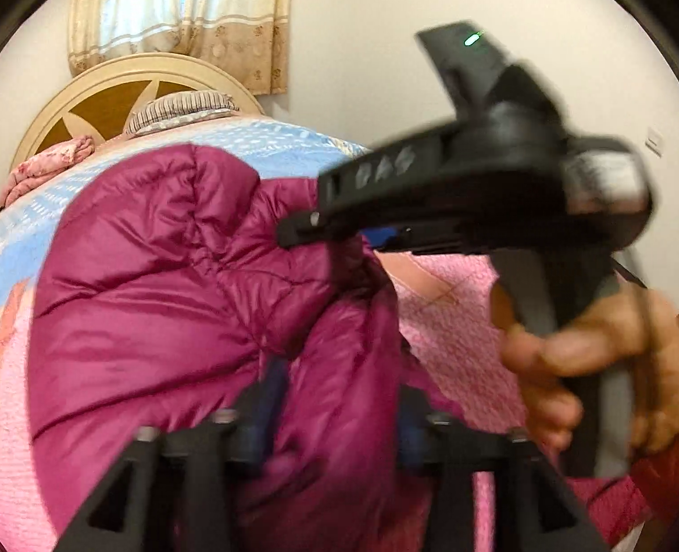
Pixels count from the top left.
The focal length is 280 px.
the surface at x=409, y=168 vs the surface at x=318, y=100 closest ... the surface at x=409, y=168
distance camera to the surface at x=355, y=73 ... 150.8 cm
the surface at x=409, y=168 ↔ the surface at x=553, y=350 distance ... 8.4 cm
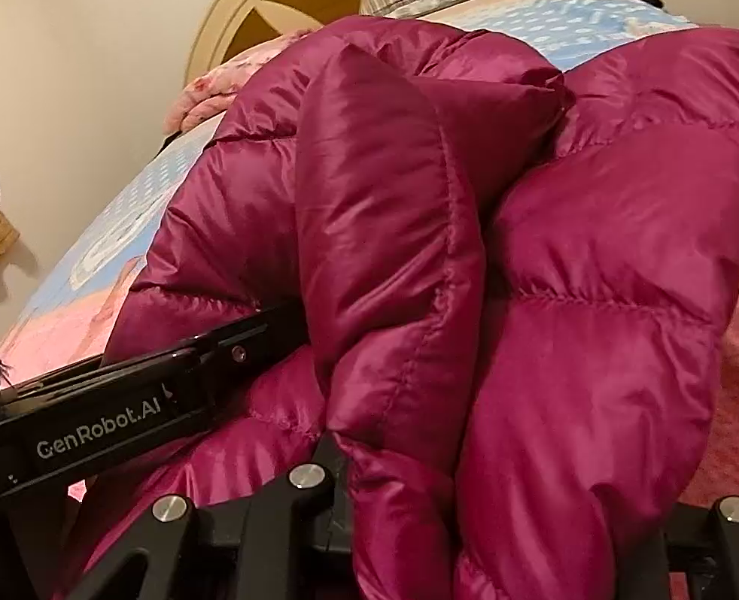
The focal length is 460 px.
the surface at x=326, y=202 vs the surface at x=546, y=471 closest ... the surface at x=546, y=471
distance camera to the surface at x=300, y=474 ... 8.7 cm
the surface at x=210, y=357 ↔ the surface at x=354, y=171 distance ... 8.0 cm
